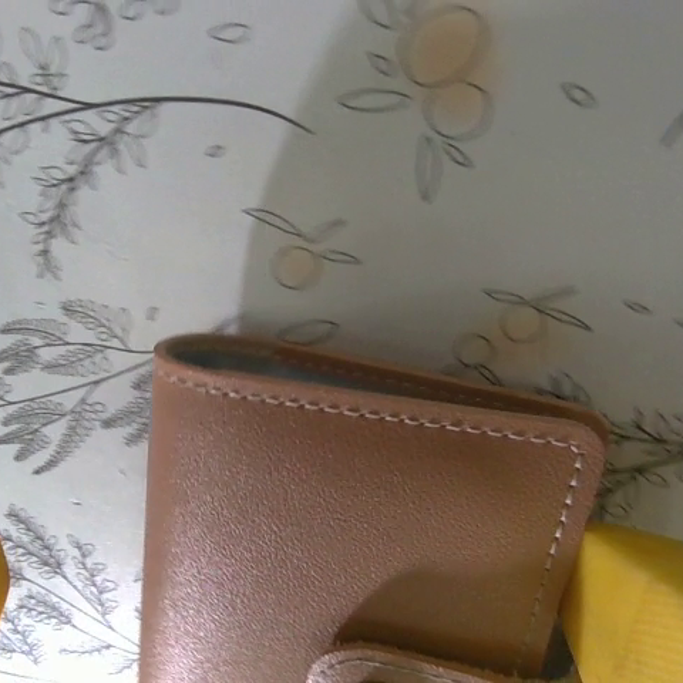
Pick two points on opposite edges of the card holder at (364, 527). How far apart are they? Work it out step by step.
True size ≈ 7.2 cm
Opposite edges: (147, 506), (585, 525)
Size in pixels = √((585 - 147)² + (525 - 506)²) = 438 px
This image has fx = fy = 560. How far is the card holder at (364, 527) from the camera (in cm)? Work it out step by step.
Depth = focal length × true size / size in pixels = 560 × 7.2 / 438 = 9.2 cm
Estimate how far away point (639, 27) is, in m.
0.079
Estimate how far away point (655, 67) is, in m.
0.080
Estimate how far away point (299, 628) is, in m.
0.096
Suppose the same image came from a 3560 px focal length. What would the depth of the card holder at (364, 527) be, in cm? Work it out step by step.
Depth = focal length × true size / size in pixels = 3560 × 7.2 / 438 = 58.5 cm
